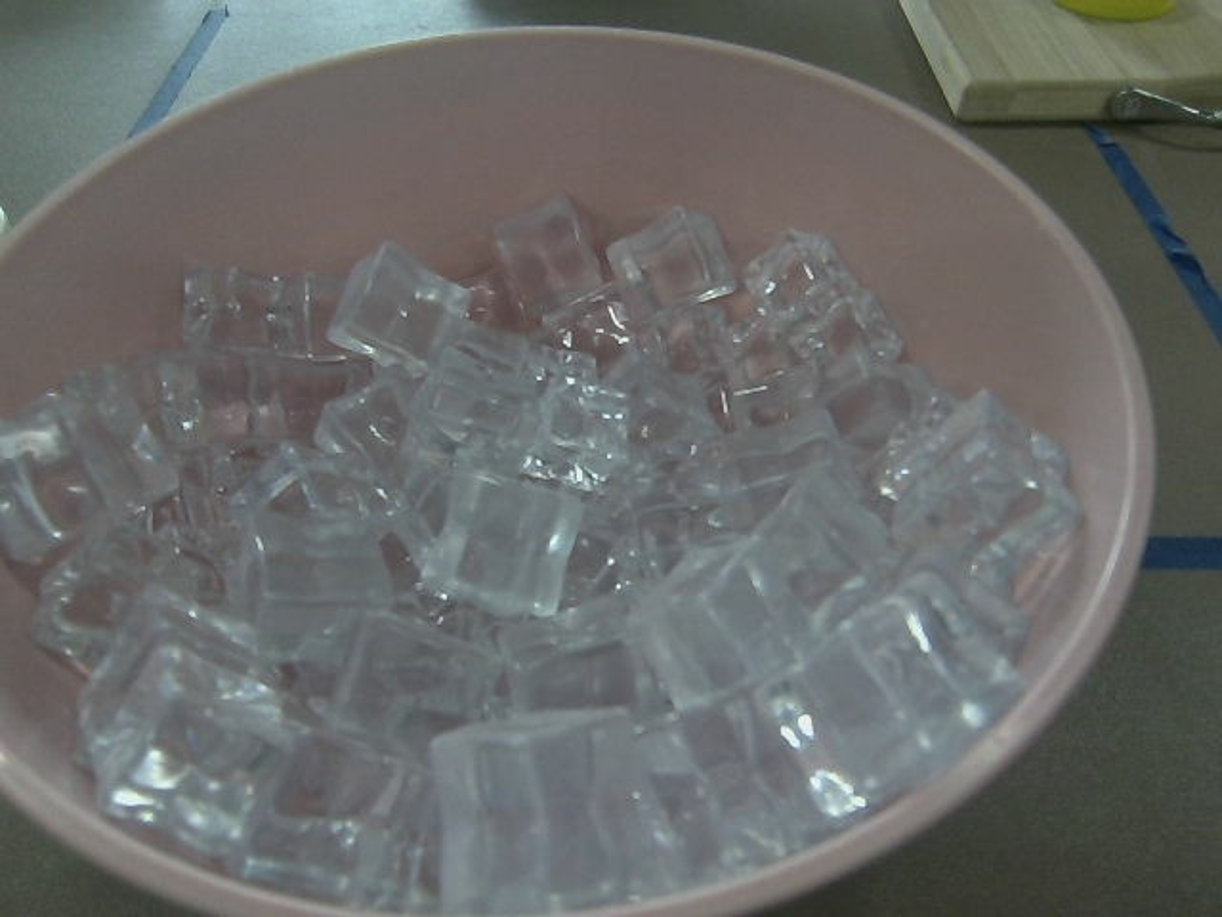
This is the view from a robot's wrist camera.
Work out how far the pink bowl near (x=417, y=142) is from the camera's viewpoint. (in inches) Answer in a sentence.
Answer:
From where the picture was taken, the pink bowl near (x=417, y=142) is about 8.6 inches away.
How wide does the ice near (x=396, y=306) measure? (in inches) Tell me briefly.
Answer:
The true width of the ice near (x=396, y=306) is 0.9 inches.
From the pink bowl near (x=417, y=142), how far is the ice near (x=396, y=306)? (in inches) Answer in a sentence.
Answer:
In the real scene, the pink bowl near (x=417, y=142) and the ice near (x=396, y=306) are separated by 1.7 inches, point to point.
